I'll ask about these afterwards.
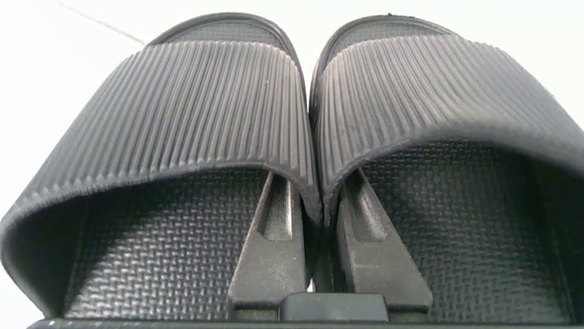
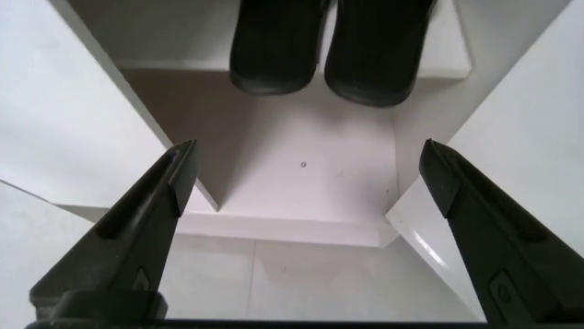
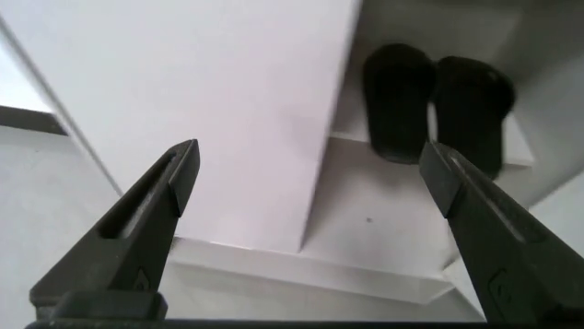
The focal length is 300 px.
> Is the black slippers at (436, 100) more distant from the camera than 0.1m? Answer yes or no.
Yes
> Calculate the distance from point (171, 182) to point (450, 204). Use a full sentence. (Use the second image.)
The distance of point (171, 182) from point (450, 204) is about 0.10m.
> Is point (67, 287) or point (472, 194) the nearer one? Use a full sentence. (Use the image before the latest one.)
From the camera's viewpoint, the closer of point (67, 287) and point (472, 194) is point (67, 287).
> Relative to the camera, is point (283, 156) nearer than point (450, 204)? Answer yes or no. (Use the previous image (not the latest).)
No
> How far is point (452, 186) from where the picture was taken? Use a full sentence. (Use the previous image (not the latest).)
Point (452, 186) appears at a camera distance of 0.10m.
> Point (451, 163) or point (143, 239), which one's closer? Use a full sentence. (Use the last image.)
Between point (143, 239) and point (451, 163), the one that comes first in depth is point (143, 239).
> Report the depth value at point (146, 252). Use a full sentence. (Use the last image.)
The camera's distance to point (146, 252) comes out to 0.08m.
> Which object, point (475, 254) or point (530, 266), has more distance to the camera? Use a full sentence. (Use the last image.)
Between point (530, 266) and point (475, 254), the one that lies farther from the camera is point (475, 254).
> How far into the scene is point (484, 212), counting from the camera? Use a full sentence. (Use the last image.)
Relative to the camera, point (484, 212) sits at a depth of 0.09m.
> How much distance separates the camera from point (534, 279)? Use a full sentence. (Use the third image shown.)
Point (534, 279) lies at roughly 0.07m from the camera.
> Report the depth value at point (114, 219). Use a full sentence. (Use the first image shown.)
Point (114, 219) is at a depth of 0.10m.
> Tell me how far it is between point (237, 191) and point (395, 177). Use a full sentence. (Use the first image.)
The distance separating point (237, 191) and point (395, 177) is roughly 0.06m.
